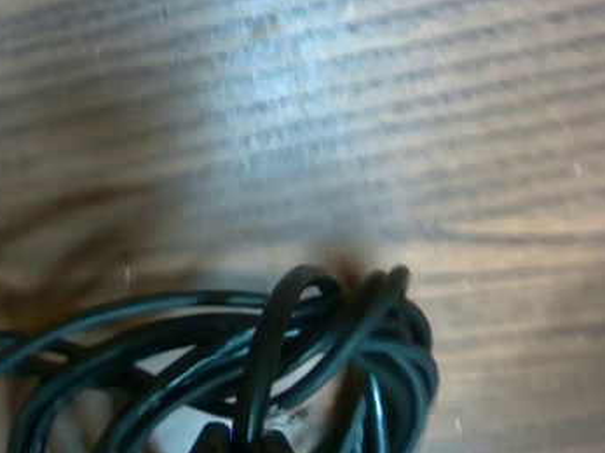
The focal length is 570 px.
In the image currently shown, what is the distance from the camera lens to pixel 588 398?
0.196 metres

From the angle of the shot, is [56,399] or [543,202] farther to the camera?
[543,202]

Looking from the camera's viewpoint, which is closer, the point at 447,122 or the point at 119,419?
the point at 119,419

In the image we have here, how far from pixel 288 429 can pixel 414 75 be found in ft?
0.357

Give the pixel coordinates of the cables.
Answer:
[201, 368]

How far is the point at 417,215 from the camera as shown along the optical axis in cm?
16.8

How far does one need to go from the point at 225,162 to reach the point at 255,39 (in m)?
0.033

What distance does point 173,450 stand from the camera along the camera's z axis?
16.5cm

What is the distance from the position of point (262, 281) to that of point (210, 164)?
0.036m

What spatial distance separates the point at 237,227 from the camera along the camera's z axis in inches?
6.18

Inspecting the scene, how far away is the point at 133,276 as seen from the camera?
0.153 m

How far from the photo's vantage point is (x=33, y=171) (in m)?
0.142

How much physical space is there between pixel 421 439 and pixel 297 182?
0.095 m

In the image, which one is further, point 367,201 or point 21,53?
point 367,201

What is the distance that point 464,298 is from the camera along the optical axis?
17.8 cm

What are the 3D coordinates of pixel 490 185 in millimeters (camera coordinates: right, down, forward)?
(55, -12, 172)

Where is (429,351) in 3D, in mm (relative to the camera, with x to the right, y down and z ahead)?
(36, 36, 164)

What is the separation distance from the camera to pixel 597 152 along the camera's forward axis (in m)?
0.178
